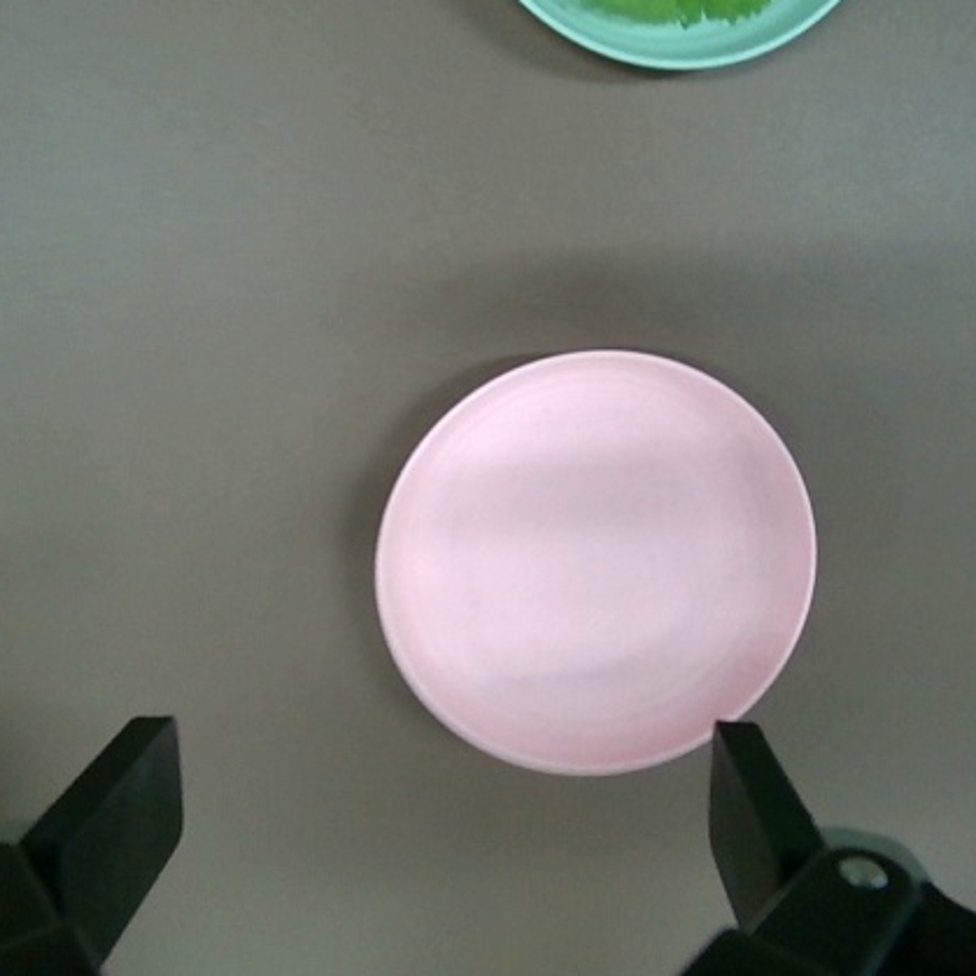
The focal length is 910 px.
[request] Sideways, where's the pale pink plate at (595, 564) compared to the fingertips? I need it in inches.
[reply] Right 2.1 inches
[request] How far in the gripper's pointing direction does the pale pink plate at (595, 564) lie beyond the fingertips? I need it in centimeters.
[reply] Around 26.3 centimeters
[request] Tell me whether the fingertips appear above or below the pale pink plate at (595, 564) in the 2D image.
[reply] Below
